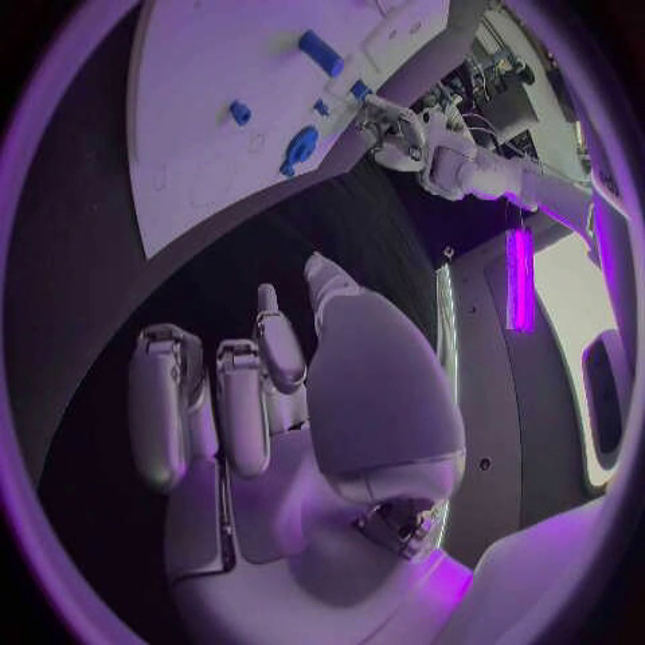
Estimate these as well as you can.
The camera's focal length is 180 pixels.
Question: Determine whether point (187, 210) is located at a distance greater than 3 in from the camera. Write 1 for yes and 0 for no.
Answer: 1

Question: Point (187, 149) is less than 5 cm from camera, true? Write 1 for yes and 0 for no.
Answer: 0

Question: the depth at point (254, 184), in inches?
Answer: 9.5 in

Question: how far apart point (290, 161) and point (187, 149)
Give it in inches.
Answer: 7.3 in

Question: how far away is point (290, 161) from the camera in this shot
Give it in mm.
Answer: 246 mm

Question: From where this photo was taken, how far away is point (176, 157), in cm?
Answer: 9.7 cm

